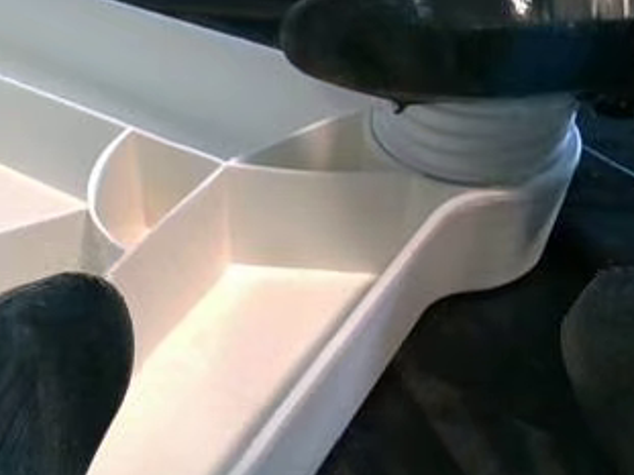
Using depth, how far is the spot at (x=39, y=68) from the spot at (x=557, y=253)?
approximately 17.8 centimeters
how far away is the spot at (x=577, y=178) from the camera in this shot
approximately 23.2 centimeters
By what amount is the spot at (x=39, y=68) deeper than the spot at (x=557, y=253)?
approximately 6.1 centimeters
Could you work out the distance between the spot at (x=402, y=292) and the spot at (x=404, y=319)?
approximately 1.1 centimeters
